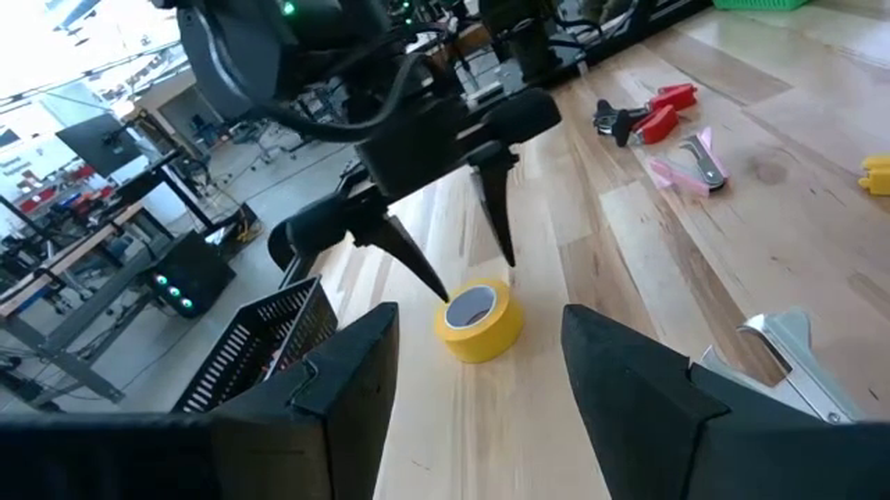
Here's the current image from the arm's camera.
Question: What's the fingertip-to-target distance if the target is the yellow tape roll?
Answer: 210 millimetres.

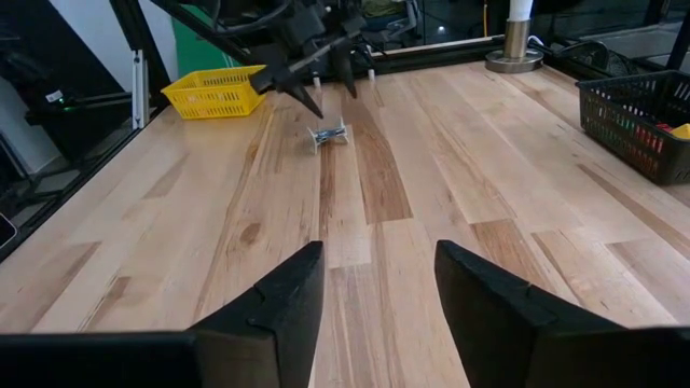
Question: What's the fingertip-to-target distance if the target is the black basket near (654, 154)?
Answer: 329 millimetres.

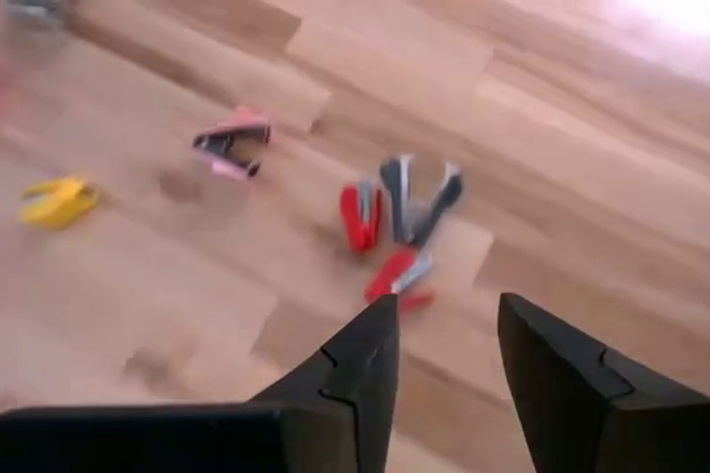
Question: What's the fingertip-to-target distance if the target is the red mini stapler near (360, 201)?
Answer: 170 millimetres.

